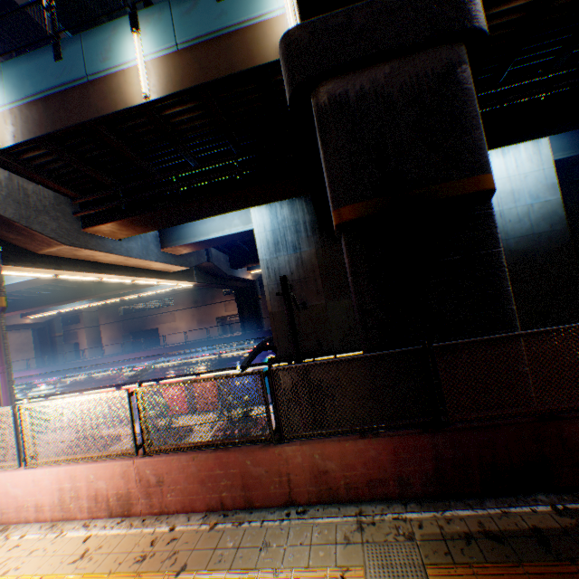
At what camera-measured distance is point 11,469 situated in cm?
571

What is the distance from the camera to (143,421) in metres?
5.11

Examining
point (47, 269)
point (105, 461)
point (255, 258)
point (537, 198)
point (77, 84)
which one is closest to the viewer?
point (105, 461)

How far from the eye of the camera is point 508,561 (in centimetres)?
322

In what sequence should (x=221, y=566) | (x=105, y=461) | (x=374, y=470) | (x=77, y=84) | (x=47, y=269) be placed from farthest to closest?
(x=47, y=269)
(x=77, y=84)
(x=105, y=461)
(x=374, y=470)
(x=221, y=566)

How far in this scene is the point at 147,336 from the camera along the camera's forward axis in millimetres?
55625

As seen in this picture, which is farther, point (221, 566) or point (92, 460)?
point (92, 460)

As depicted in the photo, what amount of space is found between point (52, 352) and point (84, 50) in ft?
161

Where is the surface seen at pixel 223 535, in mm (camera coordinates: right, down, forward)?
(-1001, 3699, 4359)

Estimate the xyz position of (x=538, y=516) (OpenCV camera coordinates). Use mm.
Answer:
(3205, 2914, 3723)

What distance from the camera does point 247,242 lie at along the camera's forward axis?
2670 cm

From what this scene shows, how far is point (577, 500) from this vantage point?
12.6 ft

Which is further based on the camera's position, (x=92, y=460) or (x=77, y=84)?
(x=77, y=84)

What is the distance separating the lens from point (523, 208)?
14.2m

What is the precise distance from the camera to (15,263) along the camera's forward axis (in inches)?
419

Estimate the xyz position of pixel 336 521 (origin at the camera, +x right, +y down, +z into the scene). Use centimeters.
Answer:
(68, 339, 423)

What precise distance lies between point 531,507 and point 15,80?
15297mm

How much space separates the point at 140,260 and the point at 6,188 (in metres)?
6.50

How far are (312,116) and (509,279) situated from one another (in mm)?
13025

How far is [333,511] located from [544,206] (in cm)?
1686

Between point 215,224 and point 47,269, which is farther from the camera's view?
point 215,224

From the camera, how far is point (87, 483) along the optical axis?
5.29 metres

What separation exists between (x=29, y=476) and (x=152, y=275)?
560 inches
